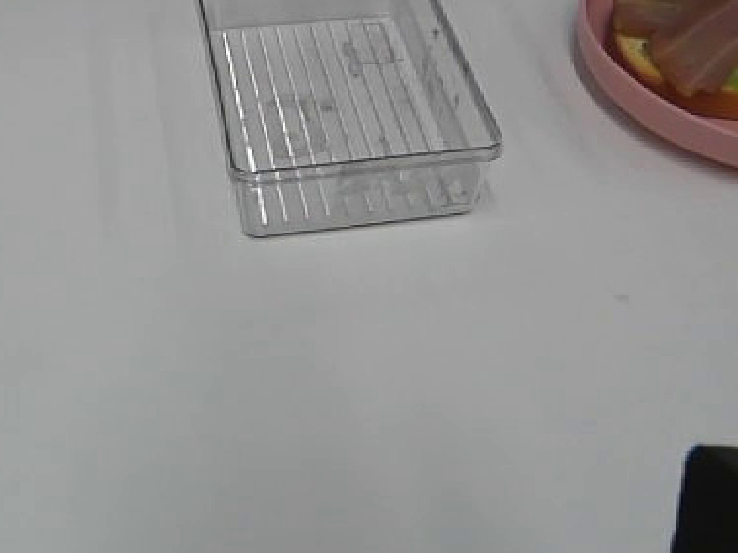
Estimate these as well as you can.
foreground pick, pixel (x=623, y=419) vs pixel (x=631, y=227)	pixel (x=623, y=419)
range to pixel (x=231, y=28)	590 mm
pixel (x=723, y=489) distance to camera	111 mm
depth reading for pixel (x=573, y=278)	483 mm
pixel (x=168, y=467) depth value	396 mm
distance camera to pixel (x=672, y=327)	468 mm
